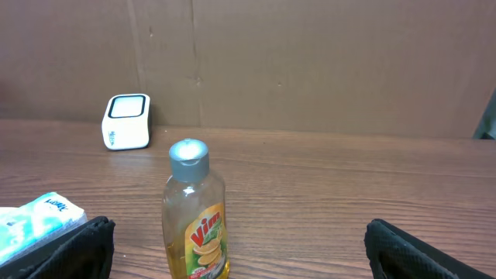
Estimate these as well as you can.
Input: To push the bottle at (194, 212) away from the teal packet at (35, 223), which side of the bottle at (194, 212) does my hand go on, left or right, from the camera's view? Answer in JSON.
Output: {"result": "left"}
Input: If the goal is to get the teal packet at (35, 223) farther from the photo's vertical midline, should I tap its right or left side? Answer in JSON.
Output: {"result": "right"}
